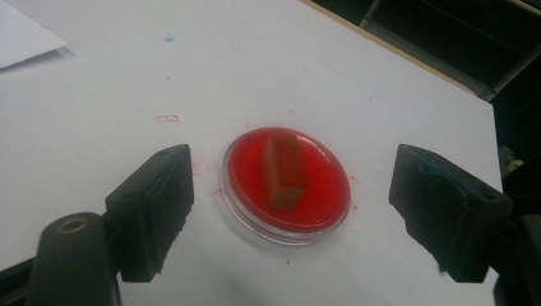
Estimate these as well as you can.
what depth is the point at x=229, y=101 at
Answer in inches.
About 8.5 in.
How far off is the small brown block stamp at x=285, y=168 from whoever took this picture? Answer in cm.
About 13.7 cm.
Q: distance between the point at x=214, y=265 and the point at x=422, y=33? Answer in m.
About 1.626 m.
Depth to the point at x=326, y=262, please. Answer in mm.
About 151 mm.
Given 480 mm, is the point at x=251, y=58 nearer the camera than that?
Yes.
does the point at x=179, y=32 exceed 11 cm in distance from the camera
Yes.
